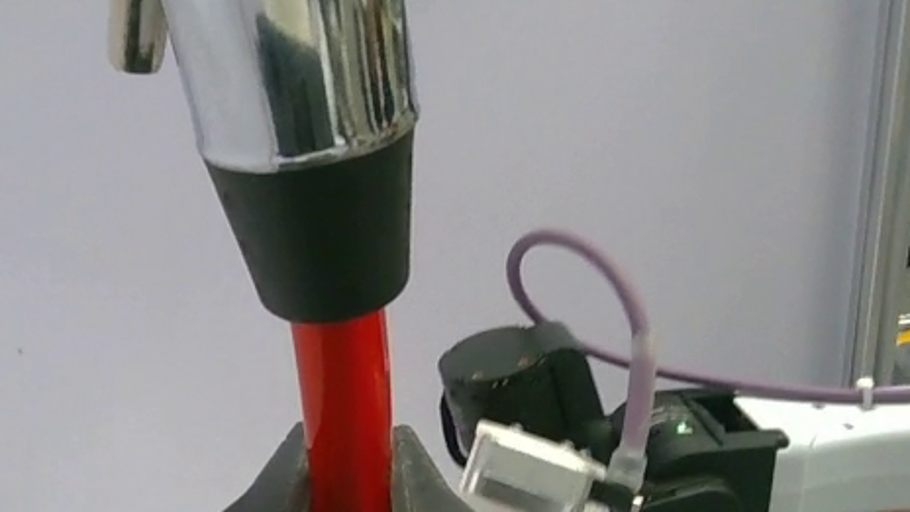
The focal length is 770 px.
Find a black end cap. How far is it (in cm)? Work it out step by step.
Pixel: (322, 232)
Edges: (239, 249), (408, 222)
Size in the image = √((408 − 239)² + (249 − 222)²) = 171 px
Real size ≈ 1.9 cm
Depth = focal length × real size / size in the image = 770 × 1.9 / 171 = 8.6 cm
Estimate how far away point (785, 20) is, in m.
0.611
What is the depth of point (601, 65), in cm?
61.5
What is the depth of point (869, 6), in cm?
61.1
